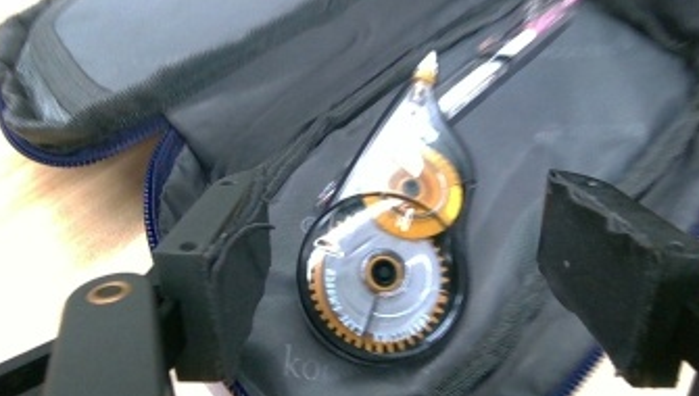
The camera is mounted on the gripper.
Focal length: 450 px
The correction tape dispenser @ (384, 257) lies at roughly thirteen centimetres from the camera.
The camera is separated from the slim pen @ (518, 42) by nineteen centimetres.
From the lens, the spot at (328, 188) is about sixteen centimetres away.
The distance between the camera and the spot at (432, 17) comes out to eighteen centimetres.
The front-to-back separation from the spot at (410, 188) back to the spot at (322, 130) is two centimetres.
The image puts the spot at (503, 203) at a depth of sixteen centimetres.
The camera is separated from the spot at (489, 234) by fifteen centimetres.
